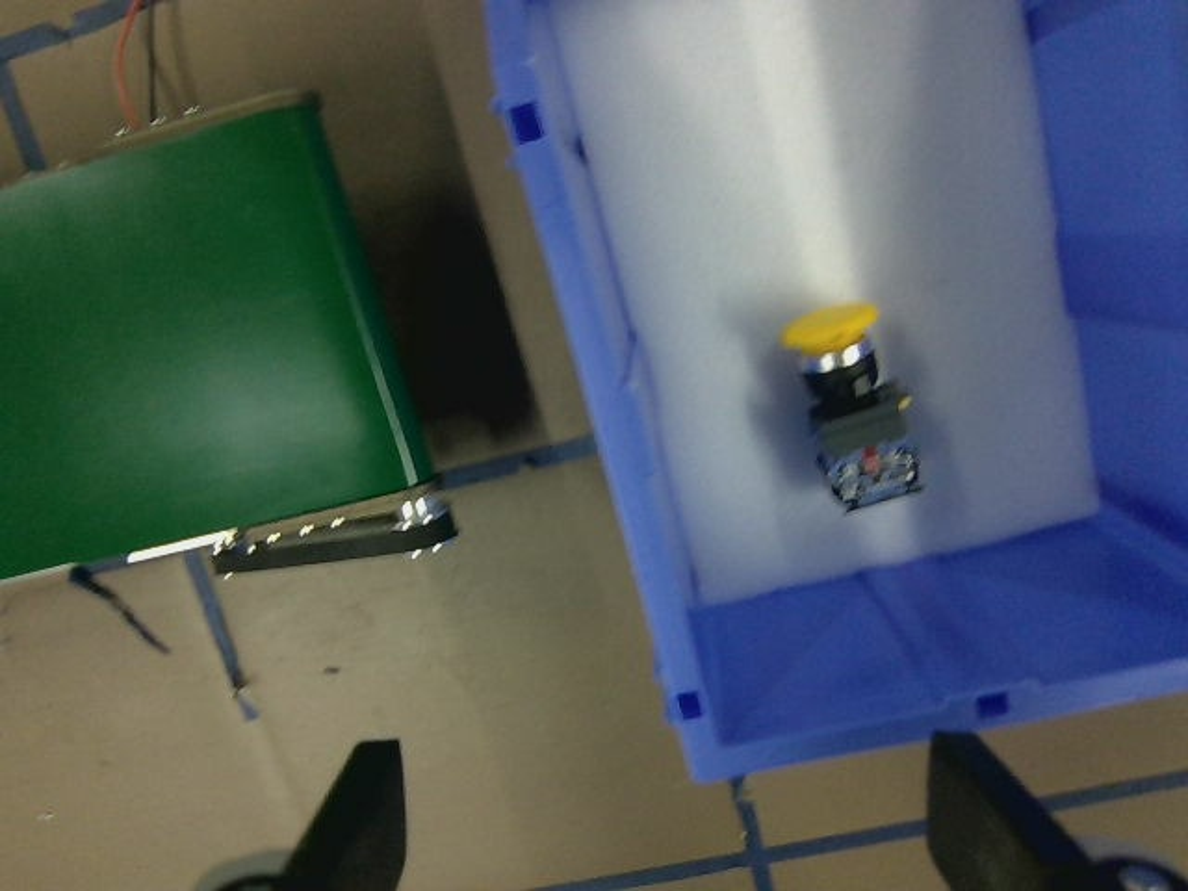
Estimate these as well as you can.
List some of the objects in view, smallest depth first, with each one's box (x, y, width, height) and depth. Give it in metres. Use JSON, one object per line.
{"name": "blue plastic bin", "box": [488, 0, 700, 781], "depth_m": 0.314}
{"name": "green conveyor belt", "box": [0, 95, 433, 484], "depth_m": 0.337}
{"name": "white foam sheet", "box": [549, 0, 548, 601], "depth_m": 0.345}

